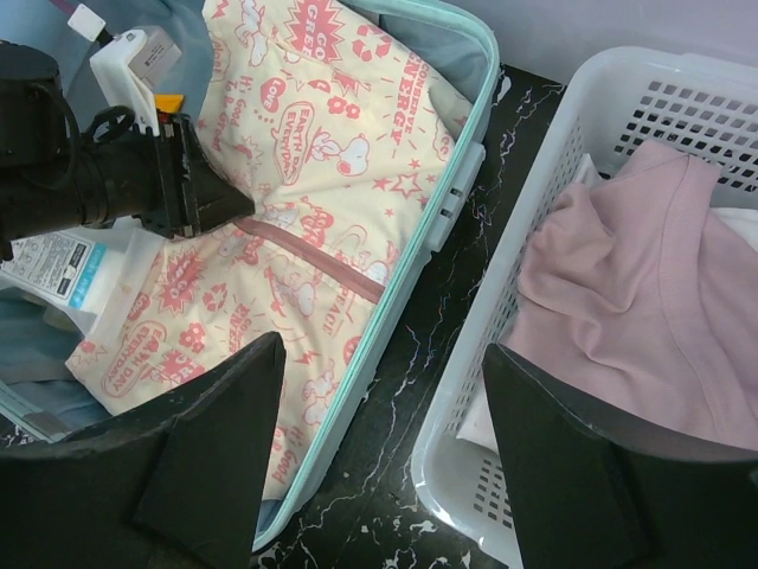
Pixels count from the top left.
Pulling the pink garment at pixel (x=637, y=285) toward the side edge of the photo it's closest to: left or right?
Right.

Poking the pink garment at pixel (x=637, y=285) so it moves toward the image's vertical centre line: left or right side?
Right.

